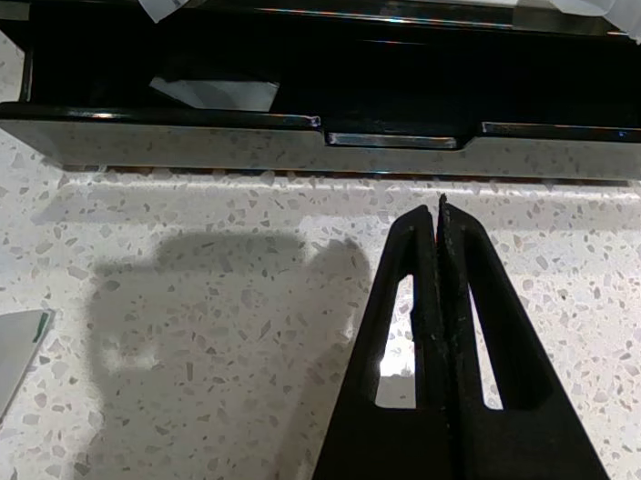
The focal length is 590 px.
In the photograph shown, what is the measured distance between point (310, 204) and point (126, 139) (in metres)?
0.07

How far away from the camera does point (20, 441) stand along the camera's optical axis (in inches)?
7.76

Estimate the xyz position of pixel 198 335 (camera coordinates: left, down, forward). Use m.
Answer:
(0.041, 0.032, 0.205)

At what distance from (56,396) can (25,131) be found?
0.284 ft

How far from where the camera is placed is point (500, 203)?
21.8 cm

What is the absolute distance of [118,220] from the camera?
21.2 centimetres

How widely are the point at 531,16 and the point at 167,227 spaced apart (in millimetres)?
135

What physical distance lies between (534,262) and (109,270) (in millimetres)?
151

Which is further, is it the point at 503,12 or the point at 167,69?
the point at 167,69

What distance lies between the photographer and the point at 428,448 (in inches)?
2.99

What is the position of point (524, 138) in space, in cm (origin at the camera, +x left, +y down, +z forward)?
(-5.8, -2.9, 16.4)

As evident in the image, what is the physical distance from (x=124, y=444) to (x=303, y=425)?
0.190 feet

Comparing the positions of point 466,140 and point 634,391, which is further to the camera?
point 634,391

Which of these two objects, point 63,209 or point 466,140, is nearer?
point 466,140

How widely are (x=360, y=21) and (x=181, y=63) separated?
0.208ft

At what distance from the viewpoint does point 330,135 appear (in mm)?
173

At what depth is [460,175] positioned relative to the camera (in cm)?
21.8

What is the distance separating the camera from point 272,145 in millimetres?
179

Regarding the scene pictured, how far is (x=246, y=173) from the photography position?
0.710ft

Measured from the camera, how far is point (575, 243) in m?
0.22

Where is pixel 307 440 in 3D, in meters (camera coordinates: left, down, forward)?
(0.004, 0.068, 0.199)
